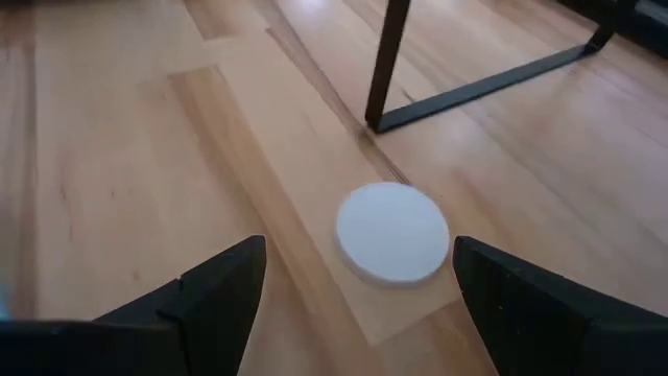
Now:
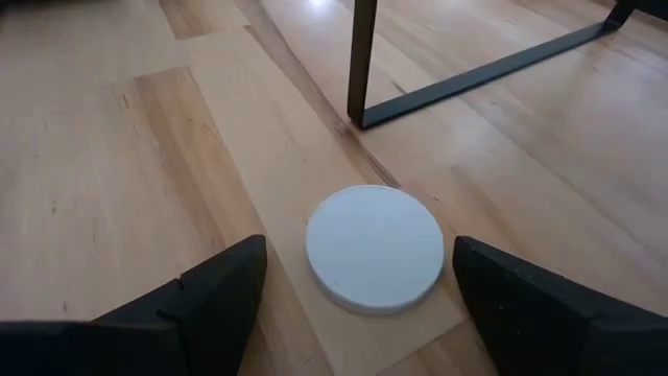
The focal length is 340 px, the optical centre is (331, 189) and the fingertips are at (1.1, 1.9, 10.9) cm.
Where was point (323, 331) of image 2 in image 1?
[353, 301]
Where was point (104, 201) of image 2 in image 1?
[155, 189]
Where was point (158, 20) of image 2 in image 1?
[185, 21]
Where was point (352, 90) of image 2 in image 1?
[372, 97]
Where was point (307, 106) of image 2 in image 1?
[328, 109]
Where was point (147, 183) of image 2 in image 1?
[192, 172]
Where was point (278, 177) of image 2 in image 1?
[307, 172]
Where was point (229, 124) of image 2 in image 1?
[259, 122]
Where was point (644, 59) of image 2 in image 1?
[617, 80]
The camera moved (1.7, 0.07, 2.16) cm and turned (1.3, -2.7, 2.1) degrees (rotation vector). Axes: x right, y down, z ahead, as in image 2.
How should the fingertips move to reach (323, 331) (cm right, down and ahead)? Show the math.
Match in image 1: (353, 301)
Lens distortion: small
Without the rotation = (353, 301) rotated by (-1.3, 2.7, -2.1) degrees = (374, 309)
Parallax in x = 374 - 323 = 51 px
Pixels from centre = 374 - 331 = 43 px
Depth = (focal length * move right - pixels from centre * move ahead) / parallax = (340 * 1.7 - 43 * 2.16) / 51 = (578 - 92.88) / 51 = 485.12 / 51 = 9.5 cm
Right of the camera = (x - centre x) * depth / focal length = (323 - 331) * 9.5 / 340 = -0.2 cm
Down from the camera = (y - centre y) * depth / focal length = (331 - 189) * 9.5 / 340 = 4.0 cm
From the fingertips = (right, down, depth) - fingertips = (-0.2, 4.0, 9.5) - (1.1, 1.9, 10.9) = (-1.3, 2.1, -1.4) cm
Between the fingers? maybe
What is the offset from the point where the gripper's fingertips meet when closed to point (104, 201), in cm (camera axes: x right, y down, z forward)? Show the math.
Match in image 1: (155, 189)
Lens distortion: small
Without the rotation = (155, 189) rotated by (-1.3, 2.7, -2.1) degrees = (175, 203)
Parallax in x = 175 - 104 = 71 px
Pixels from centre = 175 - 331 = -156 px
Depth = (focal length * move right - pixels from centre * move ahead) / parallax = (340 * 1.7 - (-156) * 2.16) / 71 = (578 - (-336.96)) / 71 = 914.96 / 71 = 12.9 cm
Right of the camera = (x - centre x) * depth / focal length = (104 - 331) * 12.9 / 340 = -8.6 cm
Down from the camera = (y - centre y) * depth / focal length = (201 - 189) * 12.9 / 340 = 0.5 cm
From the fingertips = (right, down, depth) - fingertips = (-8.6, 0.5, 12.9) - (1.1, 1.9, 10.9) = (-9.7, -1.4, 2.0) cm
Between the fingers? no
